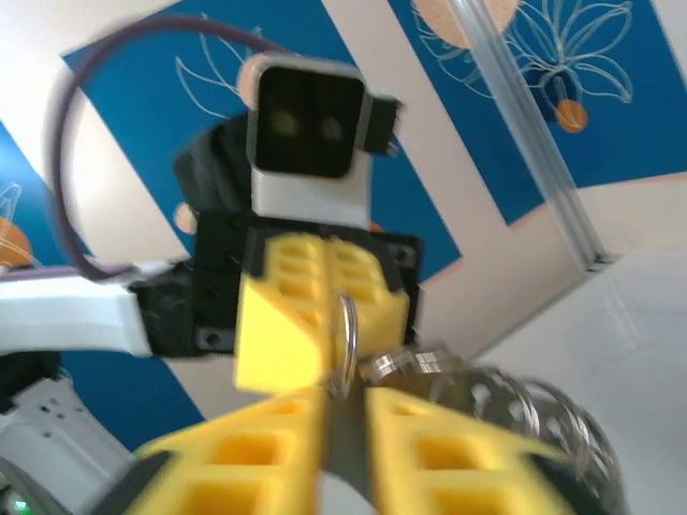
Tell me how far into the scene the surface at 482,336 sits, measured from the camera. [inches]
31.8 inches
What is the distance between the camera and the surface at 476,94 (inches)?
30.6 inches
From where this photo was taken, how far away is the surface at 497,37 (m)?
0.749 meters
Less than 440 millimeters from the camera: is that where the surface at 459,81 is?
nope
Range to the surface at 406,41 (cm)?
74.2 centimeters
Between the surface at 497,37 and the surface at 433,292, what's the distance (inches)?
18.7 inches
